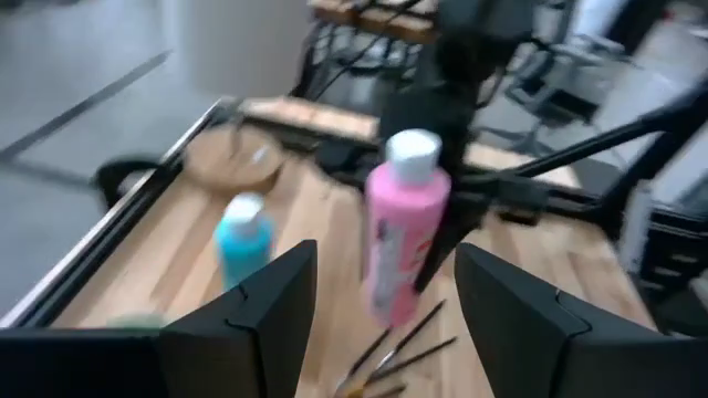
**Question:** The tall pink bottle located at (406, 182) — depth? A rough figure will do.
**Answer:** About 8 in

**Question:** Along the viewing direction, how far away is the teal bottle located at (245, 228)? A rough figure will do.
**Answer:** About 12 in

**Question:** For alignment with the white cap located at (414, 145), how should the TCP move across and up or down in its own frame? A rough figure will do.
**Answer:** Right by 1 in; up by 1 in

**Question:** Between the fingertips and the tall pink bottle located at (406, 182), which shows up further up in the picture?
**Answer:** The tall pink bottle located at (406, 182)

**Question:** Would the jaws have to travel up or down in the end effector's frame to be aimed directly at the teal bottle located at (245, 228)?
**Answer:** Down

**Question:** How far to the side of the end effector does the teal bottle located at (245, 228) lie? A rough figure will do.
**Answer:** Left by 4 in

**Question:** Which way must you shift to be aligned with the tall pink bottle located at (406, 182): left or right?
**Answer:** Right

